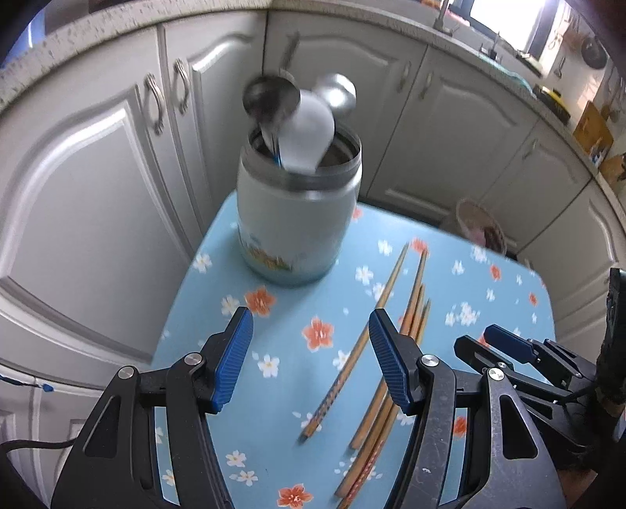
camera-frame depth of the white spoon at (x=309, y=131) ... 6.4 in
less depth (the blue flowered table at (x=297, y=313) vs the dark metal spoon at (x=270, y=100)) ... the dark metal spoon
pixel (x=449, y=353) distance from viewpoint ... 8.6 in
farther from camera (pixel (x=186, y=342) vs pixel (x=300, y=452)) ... pixel (x=186, y=342)
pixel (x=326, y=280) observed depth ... 9.6 in
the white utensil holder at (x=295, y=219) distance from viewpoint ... 6.3 in
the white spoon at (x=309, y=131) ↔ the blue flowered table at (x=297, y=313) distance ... 6.2 in
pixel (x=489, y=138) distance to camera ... 22.5 in
